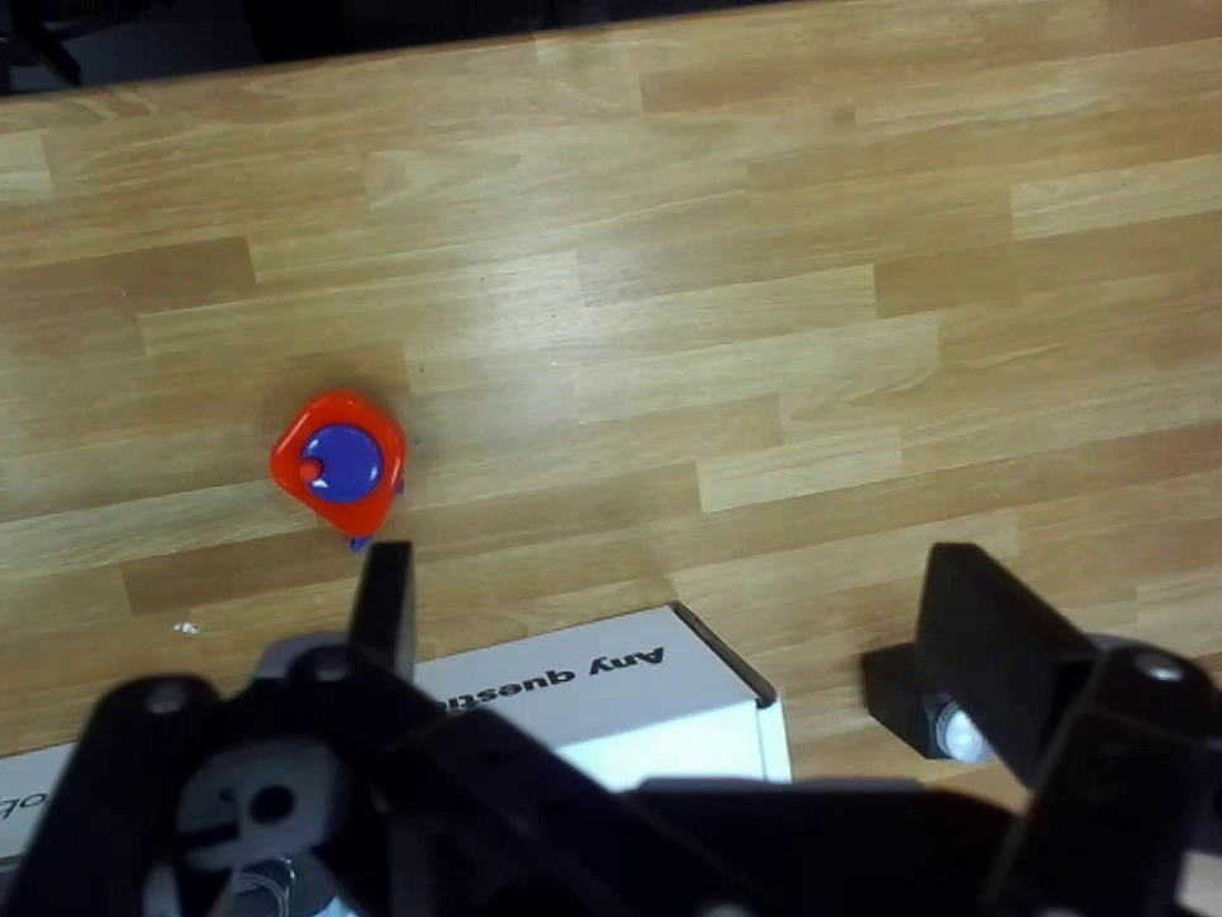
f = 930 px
Which side of centre, left or right, is the only one the red tape is present in?
left
Suppose a fan blew on the red tape from the side that faces the centre of the picture. Which way would it get pushed, left or right?
left
